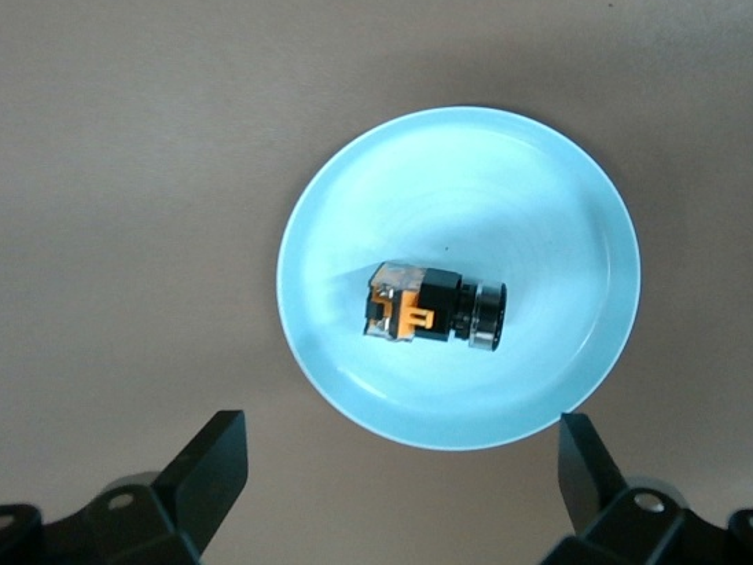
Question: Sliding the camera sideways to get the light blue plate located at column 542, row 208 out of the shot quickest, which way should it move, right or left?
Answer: Left

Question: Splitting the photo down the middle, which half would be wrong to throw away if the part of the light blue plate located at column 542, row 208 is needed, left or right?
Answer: Right

